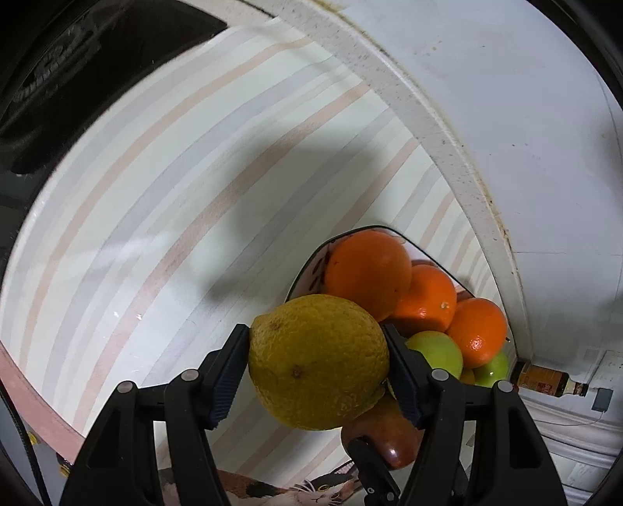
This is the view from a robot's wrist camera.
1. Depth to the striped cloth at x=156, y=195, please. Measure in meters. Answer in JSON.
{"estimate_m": 0.137}
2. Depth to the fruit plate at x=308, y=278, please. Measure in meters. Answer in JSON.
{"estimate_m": 0.152}
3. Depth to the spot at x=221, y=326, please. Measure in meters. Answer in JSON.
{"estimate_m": 0.159}
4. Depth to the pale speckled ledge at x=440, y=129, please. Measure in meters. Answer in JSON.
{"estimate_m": 0.193}
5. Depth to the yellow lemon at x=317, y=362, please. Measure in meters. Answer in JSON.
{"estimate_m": 0.079}
